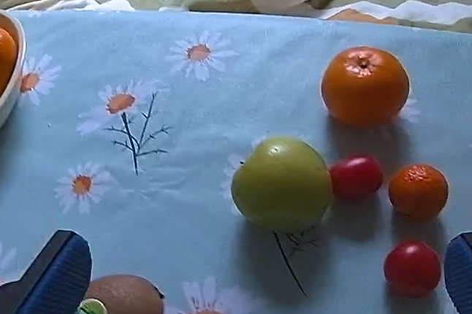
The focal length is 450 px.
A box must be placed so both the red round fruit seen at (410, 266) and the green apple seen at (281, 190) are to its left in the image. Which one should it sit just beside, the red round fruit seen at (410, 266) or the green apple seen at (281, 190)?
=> the red round fruit
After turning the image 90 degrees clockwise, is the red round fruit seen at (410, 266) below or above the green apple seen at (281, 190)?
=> below
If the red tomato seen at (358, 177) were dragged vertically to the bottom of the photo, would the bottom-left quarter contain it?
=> no
